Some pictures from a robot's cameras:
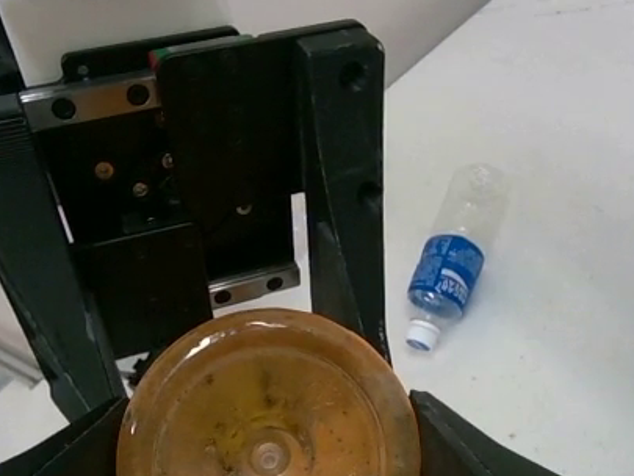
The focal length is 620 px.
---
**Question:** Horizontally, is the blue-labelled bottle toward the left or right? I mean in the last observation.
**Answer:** right

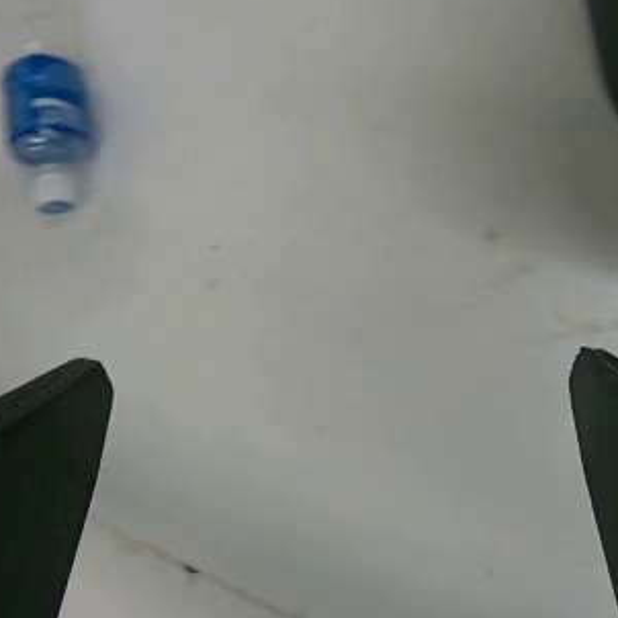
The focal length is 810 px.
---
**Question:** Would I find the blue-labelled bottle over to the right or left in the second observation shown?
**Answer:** left

